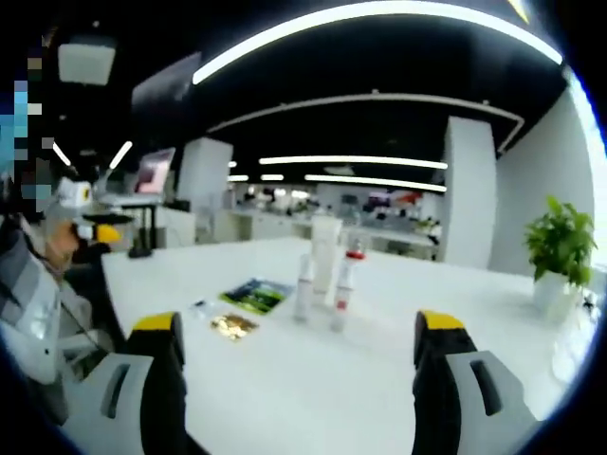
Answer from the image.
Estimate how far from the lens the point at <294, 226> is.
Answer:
321.2cm.
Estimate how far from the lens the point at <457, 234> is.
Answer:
213.0cm.
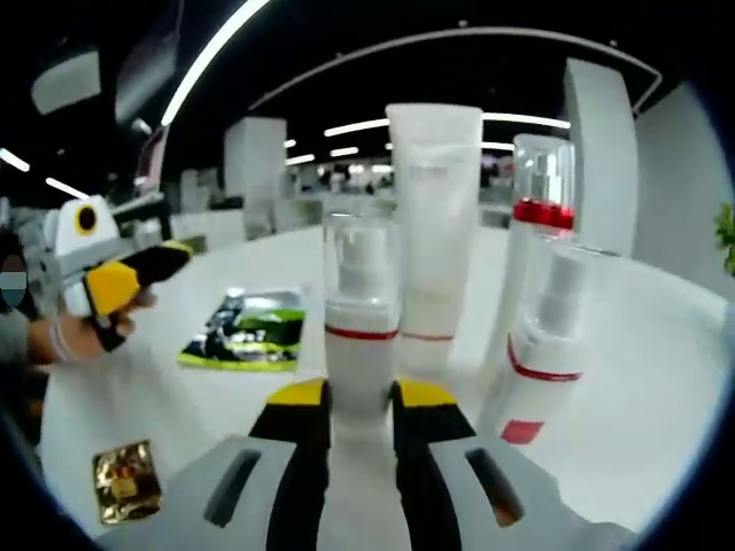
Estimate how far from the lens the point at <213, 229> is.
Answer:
178.2cm.
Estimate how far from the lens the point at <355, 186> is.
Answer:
426.8cm.
